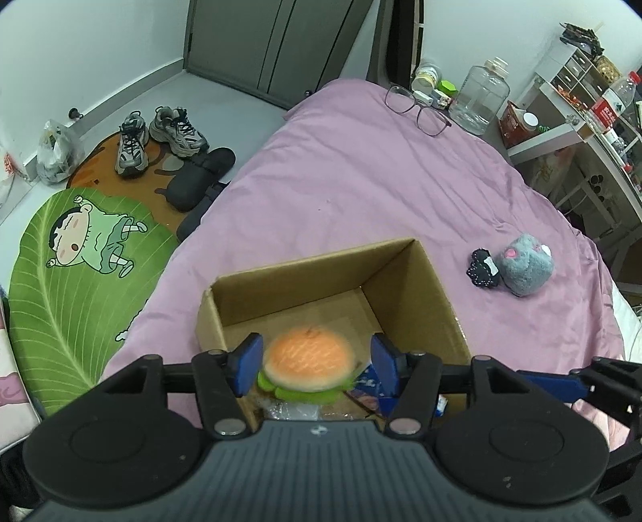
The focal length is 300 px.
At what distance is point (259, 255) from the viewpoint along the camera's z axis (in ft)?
0.904

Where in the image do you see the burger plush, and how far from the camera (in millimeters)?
(306,363), 192 millimeters

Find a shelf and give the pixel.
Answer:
[593, 100]

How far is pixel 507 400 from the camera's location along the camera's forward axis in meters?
0.061

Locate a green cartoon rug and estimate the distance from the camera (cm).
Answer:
[76,273], 60.3 cm

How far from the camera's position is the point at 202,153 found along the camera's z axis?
0.868m

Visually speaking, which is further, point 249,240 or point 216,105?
point 216,105

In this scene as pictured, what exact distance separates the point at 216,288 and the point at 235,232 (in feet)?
0.424

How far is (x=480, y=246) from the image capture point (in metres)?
0.388

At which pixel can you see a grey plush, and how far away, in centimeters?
[524, 266], 33.3 centimeters

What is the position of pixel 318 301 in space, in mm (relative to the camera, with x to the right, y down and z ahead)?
(0, 30, 269)

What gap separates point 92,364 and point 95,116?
0.928 meters

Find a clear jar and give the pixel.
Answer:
(481, 100)

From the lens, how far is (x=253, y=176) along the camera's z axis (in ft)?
1.062

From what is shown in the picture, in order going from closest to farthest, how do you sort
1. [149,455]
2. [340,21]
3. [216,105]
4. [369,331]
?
[149,455] < [369,331] < [340,21] < [216,105]

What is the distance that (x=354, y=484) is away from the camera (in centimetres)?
4.4

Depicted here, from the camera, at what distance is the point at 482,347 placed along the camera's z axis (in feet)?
1.002

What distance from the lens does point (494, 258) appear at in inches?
15.21

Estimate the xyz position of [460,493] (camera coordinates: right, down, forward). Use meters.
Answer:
(0.026, 0.041, 0.038)

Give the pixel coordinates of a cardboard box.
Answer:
(425, 281)

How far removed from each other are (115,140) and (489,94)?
3.933ft

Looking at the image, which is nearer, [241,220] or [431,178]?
[241,220]

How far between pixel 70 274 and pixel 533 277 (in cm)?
99.5
